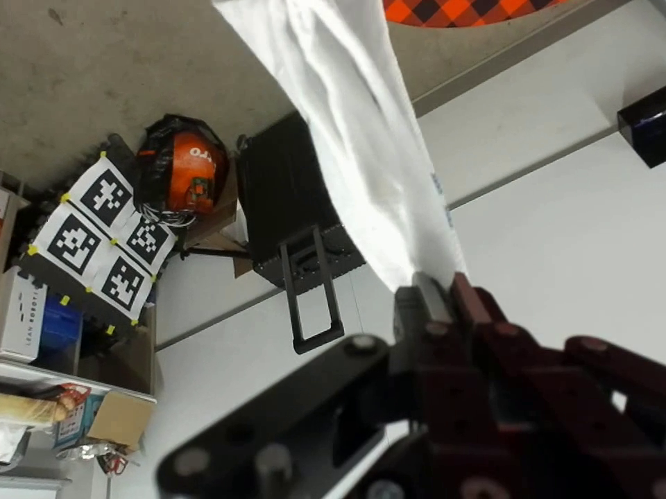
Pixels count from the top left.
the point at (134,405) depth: 196 centimeters
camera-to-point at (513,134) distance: 178 centimeters
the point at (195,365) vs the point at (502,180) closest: The point at (502,180)
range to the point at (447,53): 193 centimeters
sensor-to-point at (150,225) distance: 214 centimeters
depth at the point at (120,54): 170 centimeters
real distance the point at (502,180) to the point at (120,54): 134 centimeters
